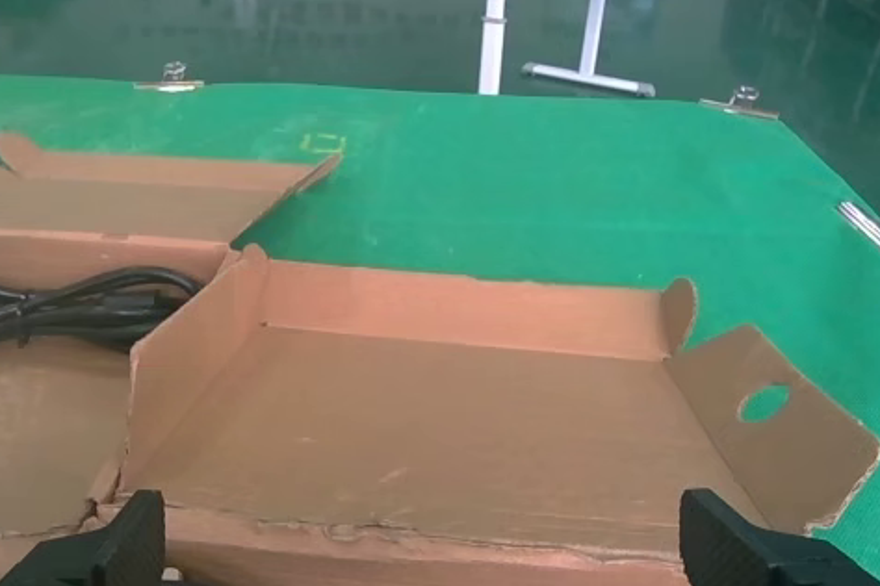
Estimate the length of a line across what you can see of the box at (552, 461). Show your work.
Actual span ≈ 25.9 cm
Edge pixels: (131, 429), (859, 485)
Apparent span = √((859 - 131)² + (485 - 429)²) = 730 px
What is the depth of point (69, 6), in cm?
352.3
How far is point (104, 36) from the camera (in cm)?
315.5
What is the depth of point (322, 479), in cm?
28.7
